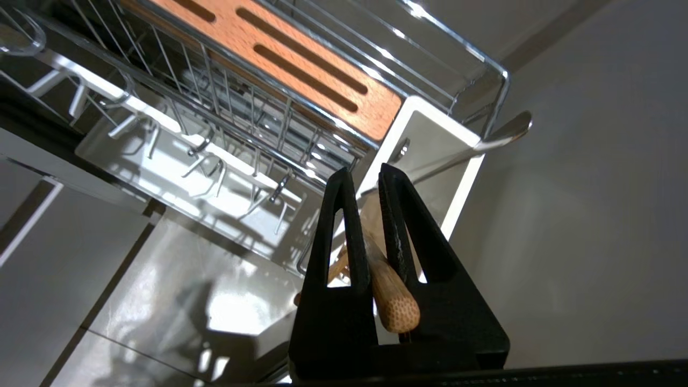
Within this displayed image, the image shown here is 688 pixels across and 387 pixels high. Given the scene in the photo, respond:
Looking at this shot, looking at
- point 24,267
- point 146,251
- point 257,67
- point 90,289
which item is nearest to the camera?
point 257,67

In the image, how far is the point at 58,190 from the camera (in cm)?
34.5

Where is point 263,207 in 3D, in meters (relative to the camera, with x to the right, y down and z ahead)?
(-0.145, 0.019, 0.645)

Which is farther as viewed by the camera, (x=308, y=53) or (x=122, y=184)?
(x=122, y=184)

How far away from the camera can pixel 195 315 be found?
2.518 feet

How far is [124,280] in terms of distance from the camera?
2.476ft

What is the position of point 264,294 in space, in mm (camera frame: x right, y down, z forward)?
(-177, 223, 805)

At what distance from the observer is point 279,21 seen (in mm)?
266

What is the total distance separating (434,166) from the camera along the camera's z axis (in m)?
0.303

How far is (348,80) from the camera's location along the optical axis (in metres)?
0.265

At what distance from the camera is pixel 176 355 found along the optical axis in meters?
0.743

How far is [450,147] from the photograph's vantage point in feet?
0.938

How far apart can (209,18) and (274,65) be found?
0.210ft

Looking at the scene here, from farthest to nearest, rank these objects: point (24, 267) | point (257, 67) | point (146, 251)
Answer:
point (146, 251) → point (24, 267) → point (257, 67)

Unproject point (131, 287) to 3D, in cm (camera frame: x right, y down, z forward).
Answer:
(-45.4, 19.5, 75.5)

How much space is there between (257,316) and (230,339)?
7.5 cm

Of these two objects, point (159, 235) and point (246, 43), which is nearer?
point (246, 43)

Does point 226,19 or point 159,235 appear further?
point 159,235

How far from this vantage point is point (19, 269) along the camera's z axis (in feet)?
1.127

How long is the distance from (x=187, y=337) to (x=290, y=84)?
0.697 m

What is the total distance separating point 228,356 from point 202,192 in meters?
0.387

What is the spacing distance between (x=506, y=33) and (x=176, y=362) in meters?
0.836
